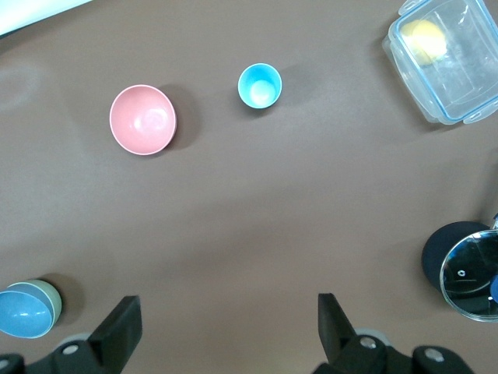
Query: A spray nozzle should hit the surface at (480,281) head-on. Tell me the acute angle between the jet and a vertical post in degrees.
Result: Approx. 3 deg
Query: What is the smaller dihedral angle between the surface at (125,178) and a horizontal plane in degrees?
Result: Approx. 0 deg
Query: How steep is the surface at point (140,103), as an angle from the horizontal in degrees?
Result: Approx. 27 deg
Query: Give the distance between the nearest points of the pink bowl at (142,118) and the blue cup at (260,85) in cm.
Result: Approx. 14 cm
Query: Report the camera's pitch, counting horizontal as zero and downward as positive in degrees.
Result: Approx. 80 deg
